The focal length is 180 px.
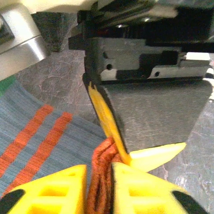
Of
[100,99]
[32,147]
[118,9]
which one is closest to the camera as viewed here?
[118,9]

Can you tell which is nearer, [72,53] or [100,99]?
[100,99]

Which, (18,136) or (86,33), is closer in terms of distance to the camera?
(86,33)

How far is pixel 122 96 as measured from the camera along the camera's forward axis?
75 millimetres

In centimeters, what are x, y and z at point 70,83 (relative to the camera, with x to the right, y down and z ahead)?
(-3.8, -2.5, 18.2)

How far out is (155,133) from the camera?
0.289 ft

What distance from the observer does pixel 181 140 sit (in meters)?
0.096

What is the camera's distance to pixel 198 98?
90 millimetres

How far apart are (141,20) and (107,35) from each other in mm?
34

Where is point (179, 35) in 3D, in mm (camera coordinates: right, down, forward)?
(25, -25, 63)

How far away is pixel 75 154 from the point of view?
138mm

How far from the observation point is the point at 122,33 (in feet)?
0.307

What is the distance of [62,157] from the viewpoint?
0.443 ft

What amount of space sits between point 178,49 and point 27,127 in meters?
0.125

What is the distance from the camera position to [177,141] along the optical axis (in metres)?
0.095

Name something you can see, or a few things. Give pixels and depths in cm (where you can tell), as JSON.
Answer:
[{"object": "metal ring", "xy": [9, 53]}, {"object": "black housing", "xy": [156, 112], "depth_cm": 8.4}]

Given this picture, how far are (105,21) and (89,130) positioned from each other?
0.095m
